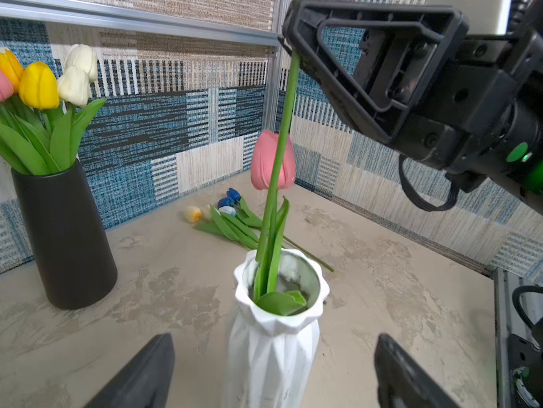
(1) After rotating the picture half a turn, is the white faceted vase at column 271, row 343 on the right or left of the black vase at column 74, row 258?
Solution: left
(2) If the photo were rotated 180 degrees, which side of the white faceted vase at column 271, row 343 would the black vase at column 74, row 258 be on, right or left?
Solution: right
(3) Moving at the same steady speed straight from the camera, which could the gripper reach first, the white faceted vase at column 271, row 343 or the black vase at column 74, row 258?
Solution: the white faceted vase
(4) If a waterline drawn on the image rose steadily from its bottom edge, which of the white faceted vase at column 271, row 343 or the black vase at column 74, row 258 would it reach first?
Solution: the white faceted vase
